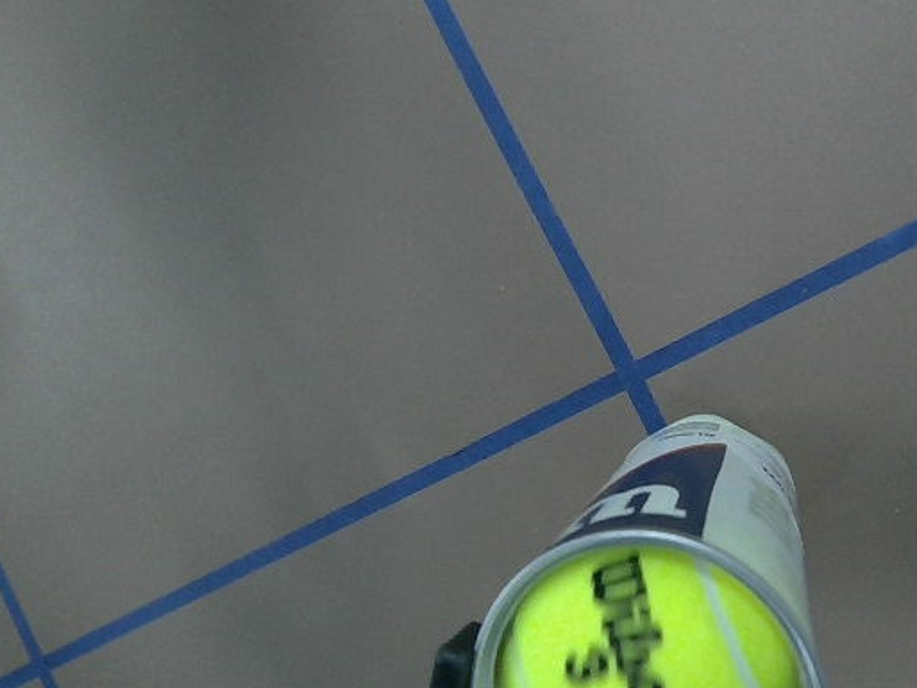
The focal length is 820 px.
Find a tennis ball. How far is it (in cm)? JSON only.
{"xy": [649, 687], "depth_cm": 16.6}
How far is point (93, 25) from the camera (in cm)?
44.2
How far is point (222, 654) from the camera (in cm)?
45.8
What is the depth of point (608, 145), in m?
0.37
